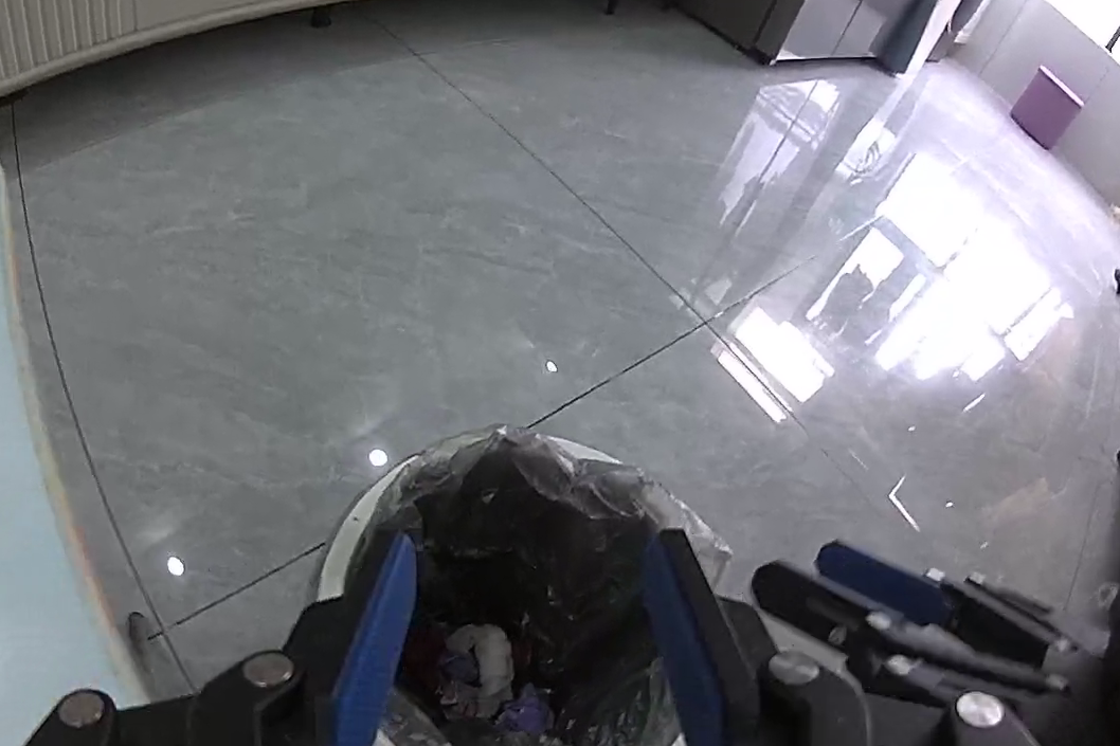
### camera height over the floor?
62.8 centimeters

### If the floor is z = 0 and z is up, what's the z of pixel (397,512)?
27.8 centimeters

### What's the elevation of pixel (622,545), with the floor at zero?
27.2 centimeters

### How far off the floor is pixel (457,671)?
13.0 centimeters

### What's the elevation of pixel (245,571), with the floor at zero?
0.0 centimeters

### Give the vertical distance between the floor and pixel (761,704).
55.4 centimeters

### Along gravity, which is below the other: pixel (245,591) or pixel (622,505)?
pixel (245,591)

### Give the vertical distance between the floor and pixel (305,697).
54.0 centimeters

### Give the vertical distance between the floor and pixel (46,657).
46.2 centimeters

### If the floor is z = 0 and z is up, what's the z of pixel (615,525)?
28.2 centimeters

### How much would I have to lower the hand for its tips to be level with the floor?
50.5 centimeters

